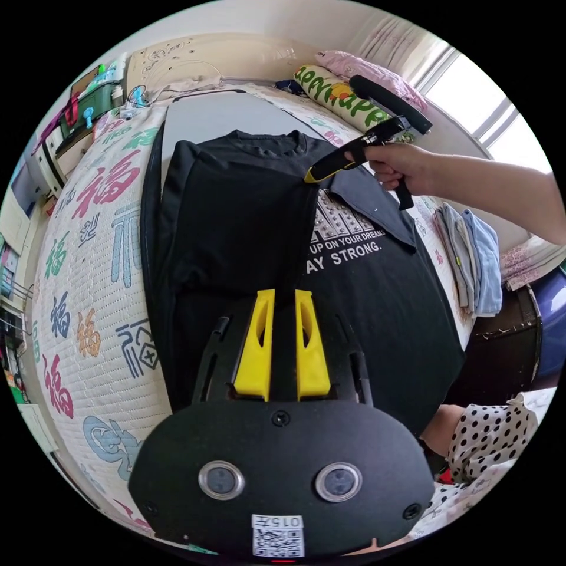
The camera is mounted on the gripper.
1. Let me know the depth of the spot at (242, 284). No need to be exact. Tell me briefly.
23 centimetres, roughly.
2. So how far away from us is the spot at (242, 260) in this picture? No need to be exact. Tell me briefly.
Roughly 24 centimetres.
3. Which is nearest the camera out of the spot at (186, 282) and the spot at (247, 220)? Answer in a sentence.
The spot at (186, 282) is closest.
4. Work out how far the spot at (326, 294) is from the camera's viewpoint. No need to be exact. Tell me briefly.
Depth: 25 centimetres.
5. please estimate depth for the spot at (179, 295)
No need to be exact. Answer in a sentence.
It's 21 centimetres away.
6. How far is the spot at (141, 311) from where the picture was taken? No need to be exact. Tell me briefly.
19 centimetres.
